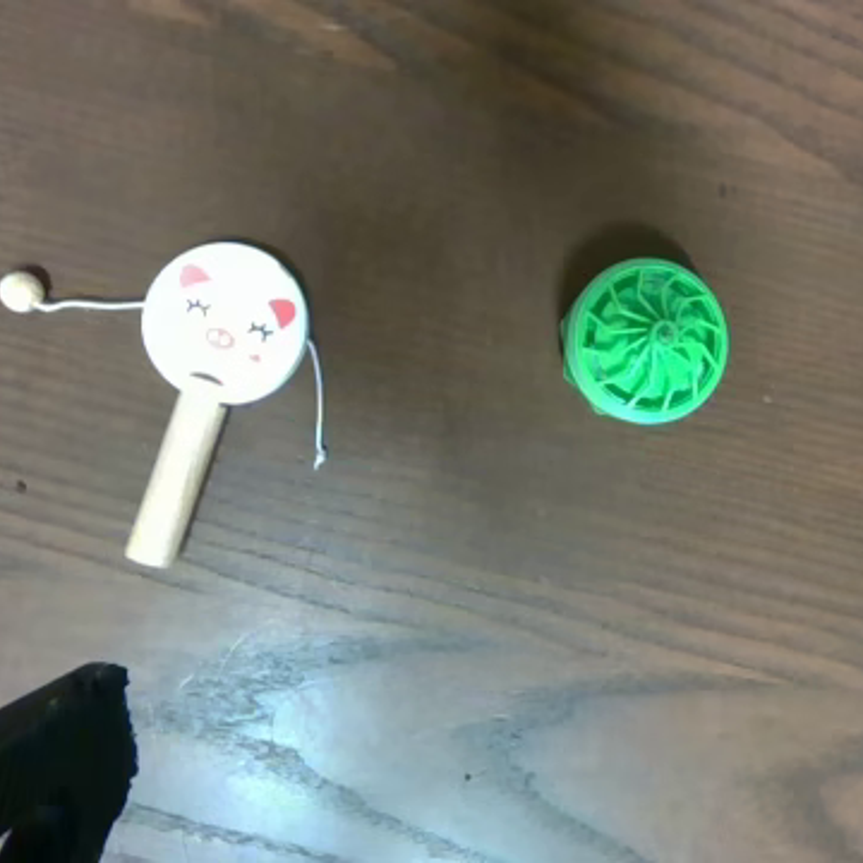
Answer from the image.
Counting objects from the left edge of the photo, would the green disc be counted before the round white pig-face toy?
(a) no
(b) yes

a

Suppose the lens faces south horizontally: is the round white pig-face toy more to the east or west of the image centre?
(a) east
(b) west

a

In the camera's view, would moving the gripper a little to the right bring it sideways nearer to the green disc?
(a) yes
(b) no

a

